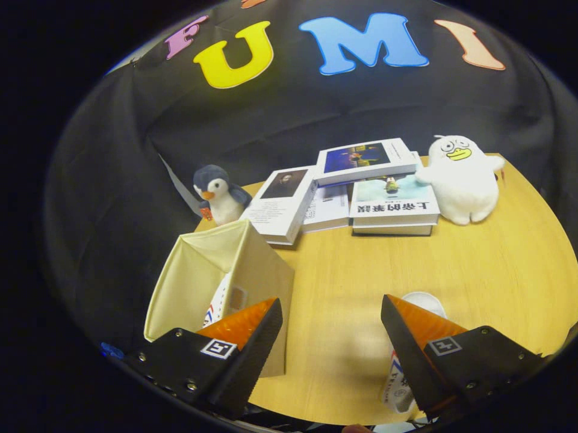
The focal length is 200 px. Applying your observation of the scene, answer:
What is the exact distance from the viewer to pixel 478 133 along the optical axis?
402mm

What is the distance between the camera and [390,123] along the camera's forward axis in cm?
55.1

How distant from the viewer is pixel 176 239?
0.97 metres

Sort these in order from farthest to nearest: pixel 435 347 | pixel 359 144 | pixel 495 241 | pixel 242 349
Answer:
pixel 359 144 → pixel 495 241 → pixel 242 349 → pixel 435 347

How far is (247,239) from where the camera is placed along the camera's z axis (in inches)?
10.94

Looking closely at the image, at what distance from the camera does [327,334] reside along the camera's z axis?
0.27 meters

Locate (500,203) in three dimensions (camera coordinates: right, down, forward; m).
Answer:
(0.487, -0.045, 0.262)

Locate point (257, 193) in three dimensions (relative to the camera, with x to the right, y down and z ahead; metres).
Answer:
(-0.094, -0.075, 0.572)

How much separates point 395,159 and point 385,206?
0.522 ft

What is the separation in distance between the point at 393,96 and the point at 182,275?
811 millimetres

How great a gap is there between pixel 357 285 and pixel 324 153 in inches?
16.63

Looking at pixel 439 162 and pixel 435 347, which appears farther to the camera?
pixel 439 162

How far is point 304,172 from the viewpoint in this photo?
56.1 cm

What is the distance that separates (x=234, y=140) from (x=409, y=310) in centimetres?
85.5

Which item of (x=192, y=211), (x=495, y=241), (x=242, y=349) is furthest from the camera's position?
(x=192, y=211)

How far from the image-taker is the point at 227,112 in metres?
0.66

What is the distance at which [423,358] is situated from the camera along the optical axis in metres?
0.05

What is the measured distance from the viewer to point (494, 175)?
21.7 centimetres

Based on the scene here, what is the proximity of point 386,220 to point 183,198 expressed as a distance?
1083mm

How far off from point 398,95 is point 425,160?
0.898 feet

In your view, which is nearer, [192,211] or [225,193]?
[225,193]

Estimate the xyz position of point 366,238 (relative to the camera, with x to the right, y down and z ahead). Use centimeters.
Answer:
(15.9, 5.2, 38.1)

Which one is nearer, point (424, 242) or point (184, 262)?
point (424, 242)
